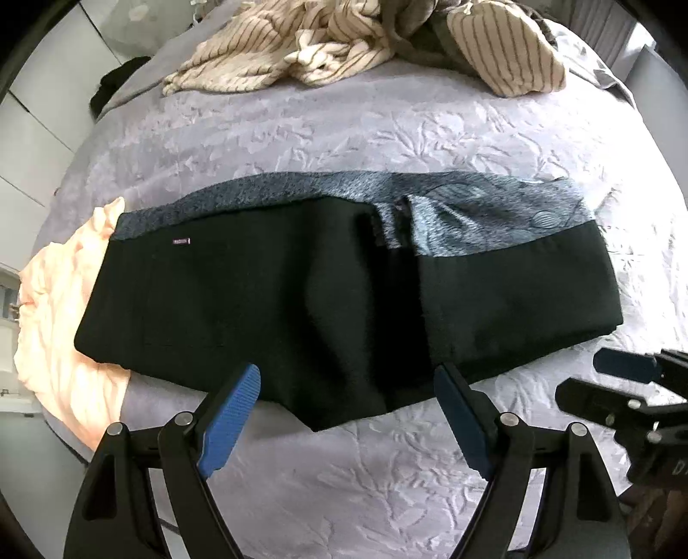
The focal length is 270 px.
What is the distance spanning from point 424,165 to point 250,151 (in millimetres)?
194

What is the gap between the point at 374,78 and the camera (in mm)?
286

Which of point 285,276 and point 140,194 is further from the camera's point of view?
point 140,194

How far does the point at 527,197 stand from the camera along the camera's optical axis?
0.197m

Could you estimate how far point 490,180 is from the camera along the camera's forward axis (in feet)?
0.710

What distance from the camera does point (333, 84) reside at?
0.285m

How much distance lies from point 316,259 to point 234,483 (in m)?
0.215

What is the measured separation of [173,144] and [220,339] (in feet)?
1.026

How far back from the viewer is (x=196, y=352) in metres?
0.198

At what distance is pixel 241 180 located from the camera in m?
0.224

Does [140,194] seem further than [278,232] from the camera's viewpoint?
Yes

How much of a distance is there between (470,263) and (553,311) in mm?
89

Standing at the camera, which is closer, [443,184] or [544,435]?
[544,435]

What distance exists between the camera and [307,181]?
22.0cm

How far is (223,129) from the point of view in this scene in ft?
0.904

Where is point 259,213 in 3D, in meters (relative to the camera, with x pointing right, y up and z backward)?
(-0.079, 0.073, -0.225)

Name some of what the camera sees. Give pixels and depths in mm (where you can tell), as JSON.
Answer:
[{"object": "peach garment", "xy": [60, 327]}, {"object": "black pants", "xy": [301, 310], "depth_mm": 199}, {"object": "crumpled cream striped garment", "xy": [301, 47]}, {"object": "tiny tag", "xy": [182, 242], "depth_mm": 226}]

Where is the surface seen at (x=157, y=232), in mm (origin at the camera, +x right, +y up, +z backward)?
(-207, 67, -232)
